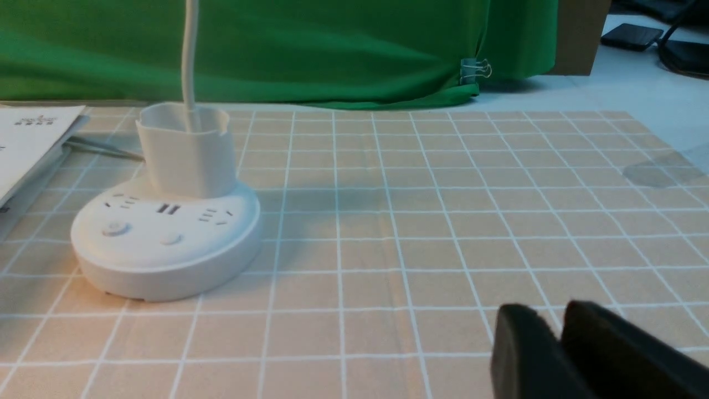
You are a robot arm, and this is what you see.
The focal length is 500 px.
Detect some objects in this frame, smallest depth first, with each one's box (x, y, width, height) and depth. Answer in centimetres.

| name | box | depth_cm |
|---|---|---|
| white round device | [71, 177, 190, 124] | 34.5 |
| white paper stack | [0, 106, 84, 134] | 44.7 |
| green cloth | [0, 0, 556, 109] | 61.8 |
| metal binder clip | [460, 58, 32, 27] | 63.5 |
| green cloth | [479, 0, 79, 80] | 64.7 |
| brown cardboard box | [548, 0, 64, 75] | 69.7 |
| black cable | [657, 0, 52, 79] | 82.7 |

